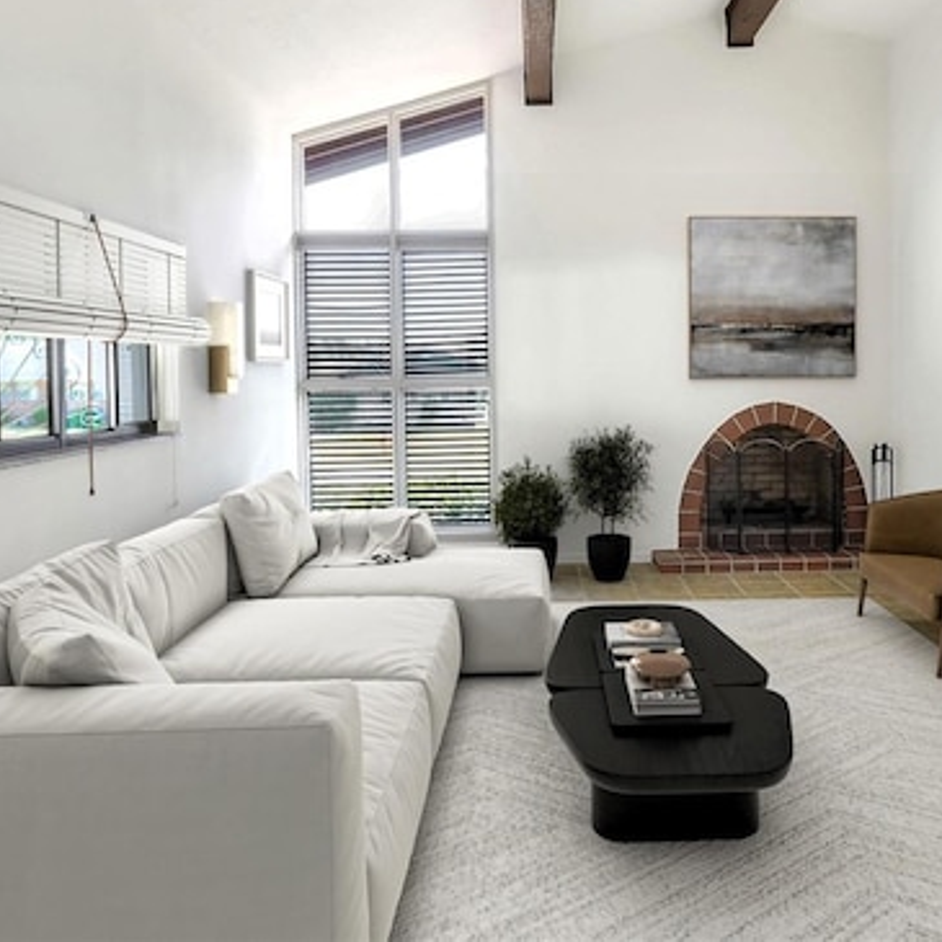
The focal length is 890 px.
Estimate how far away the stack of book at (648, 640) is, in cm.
318.8
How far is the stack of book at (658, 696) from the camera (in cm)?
259.2
